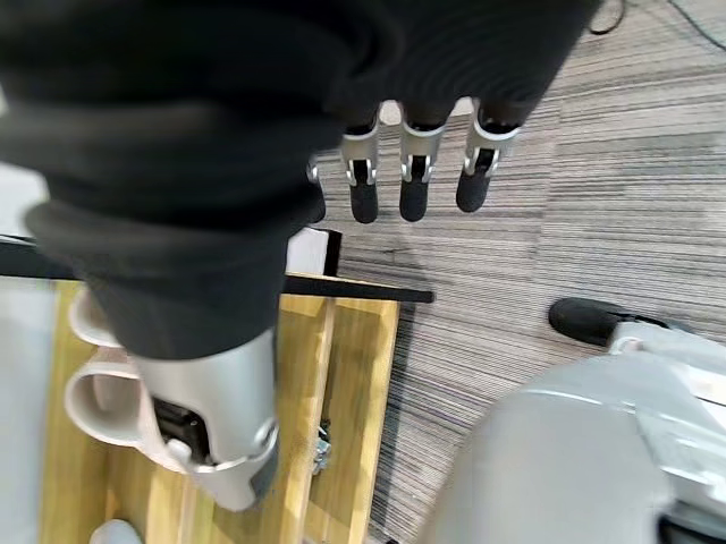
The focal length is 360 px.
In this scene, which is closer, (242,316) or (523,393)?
(242,316)

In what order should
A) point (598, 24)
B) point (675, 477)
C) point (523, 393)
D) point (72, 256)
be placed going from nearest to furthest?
point (72, 256) → point (675, 477) → point (523, 393) → point (598, 24)

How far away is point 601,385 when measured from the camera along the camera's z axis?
176 mm

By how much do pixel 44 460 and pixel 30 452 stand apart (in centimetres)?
2.3

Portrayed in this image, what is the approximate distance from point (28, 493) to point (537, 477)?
646 mm

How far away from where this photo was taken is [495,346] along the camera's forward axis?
0.667 metres

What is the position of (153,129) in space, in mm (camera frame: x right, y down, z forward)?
(-21, -18, 40)

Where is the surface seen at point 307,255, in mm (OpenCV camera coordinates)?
(-87, -80, 852)

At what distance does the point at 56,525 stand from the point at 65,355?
0.809ft

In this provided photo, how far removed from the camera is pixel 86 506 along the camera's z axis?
52.0cm

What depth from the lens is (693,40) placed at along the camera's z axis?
51.4 centimetres

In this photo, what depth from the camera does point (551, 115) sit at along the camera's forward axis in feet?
2.069

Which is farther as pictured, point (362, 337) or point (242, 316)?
point (362, 337)

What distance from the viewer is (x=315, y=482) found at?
2.486 ft

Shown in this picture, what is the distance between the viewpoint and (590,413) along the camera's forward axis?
15.3 cm

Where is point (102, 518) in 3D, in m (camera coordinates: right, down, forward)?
(-0.359, 0.341, 0.534)

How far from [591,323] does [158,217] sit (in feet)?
2.114

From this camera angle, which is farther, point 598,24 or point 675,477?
point 598,24

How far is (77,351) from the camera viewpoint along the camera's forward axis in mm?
481

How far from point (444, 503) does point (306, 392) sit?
1.399 ft

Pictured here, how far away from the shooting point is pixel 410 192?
0.168 metres

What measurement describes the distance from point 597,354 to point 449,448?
0.316 metres

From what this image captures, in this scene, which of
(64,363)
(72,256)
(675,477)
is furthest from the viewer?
(64,363)
